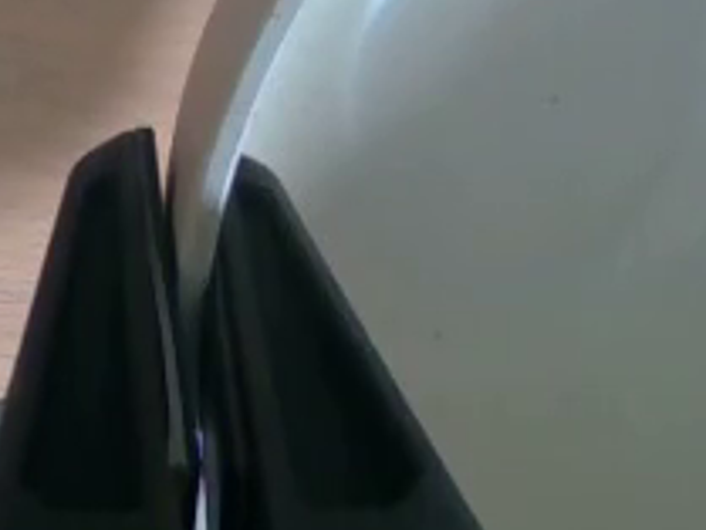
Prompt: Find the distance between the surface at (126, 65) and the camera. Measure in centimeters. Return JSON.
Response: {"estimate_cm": 20.4}

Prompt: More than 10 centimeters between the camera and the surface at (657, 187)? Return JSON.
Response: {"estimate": true}

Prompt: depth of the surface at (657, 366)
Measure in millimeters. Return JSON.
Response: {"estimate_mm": 205}

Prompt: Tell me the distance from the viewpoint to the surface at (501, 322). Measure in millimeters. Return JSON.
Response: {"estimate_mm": 198}

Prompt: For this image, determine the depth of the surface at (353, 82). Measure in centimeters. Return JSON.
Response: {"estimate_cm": 17.2}

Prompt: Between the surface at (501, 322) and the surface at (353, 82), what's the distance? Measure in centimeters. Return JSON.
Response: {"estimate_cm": 5.2}

